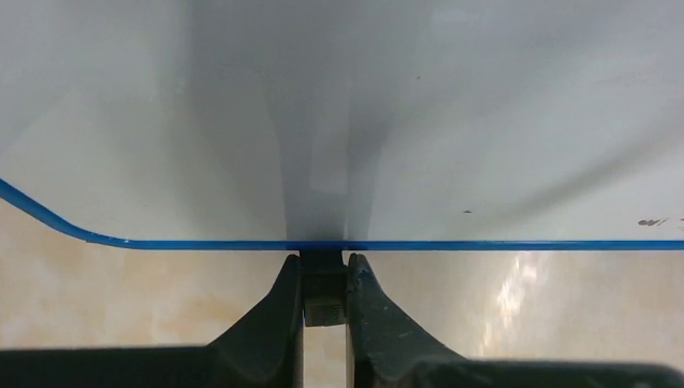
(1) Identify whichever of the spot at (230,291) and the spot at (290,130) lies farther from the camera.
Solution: the spot at (230,291)
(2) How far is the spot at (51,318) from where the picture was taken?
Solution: 17.5 cm
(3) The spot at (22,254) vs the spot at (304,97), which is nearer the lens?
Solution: the spot at (304,97)
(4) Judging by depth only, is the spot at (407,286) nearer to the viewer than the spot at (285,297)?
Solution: no
